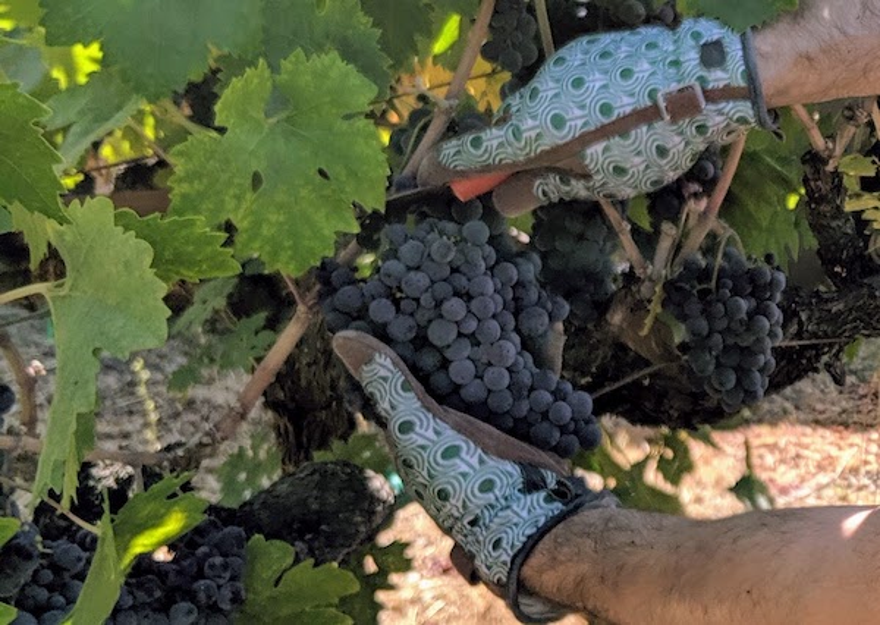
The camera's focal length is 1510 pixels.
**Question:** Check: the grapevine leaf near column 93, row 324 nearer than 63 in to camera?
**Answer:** yes

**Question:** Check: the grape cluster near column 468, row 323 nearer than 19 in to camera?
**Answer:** no

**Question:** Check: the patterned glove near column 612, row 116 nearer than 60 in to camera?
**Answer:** yes

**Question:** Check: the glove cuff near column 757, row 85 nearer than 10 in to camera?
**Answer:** no

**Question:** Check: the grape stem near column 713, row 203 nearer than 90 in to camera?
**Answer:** yes

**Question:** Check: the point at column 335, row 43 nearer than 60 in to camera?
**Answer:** yes

